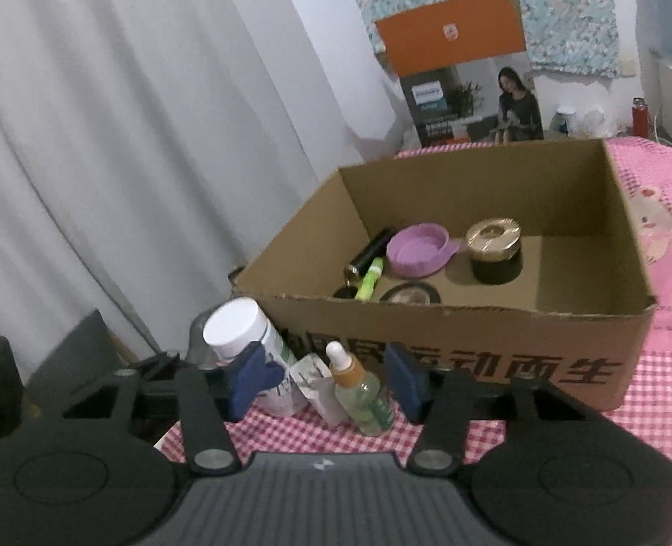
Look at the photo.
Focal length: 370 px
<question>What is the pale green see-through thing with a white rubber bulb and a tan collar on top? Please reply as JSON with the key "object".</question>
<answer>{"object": "dropper bottle"}</answer>
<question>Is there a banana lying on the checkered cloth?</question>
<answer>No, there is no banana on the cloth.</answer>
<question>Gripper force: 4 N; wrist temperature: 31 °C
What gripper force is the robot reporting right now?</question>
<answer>4 N</answer>
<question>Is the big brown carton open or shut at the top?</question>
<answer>Open at the top</answer>
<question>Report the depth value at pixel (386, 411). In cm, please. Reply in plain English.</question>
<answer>Roughly 27.1cm from the viewpoint.</answer>
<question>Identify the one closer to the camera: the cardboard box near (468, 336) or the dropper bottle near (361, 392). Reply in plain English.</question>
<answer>The cardboard box is the nearer one.</answer>
